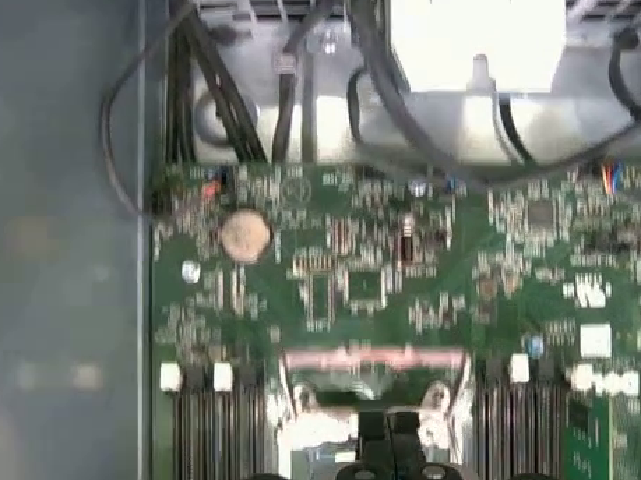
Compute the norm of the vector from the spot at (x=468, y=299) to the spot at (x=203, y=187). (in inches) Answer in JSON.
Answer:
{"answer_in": 5}
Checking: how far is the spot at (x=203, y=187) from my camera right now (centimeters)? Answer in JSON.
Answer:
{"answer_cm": 22}
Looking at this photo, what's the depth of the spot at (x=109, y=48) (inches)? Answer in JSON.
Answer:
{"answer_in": 8}
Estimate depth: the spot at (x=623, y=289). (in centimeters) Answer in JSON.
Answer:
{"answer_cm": 22}
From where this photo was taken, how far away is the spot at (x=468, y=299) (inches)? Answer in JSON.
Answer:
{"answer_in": 9}
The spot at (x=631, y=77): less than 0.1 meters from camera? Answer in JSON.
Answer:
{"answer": false}
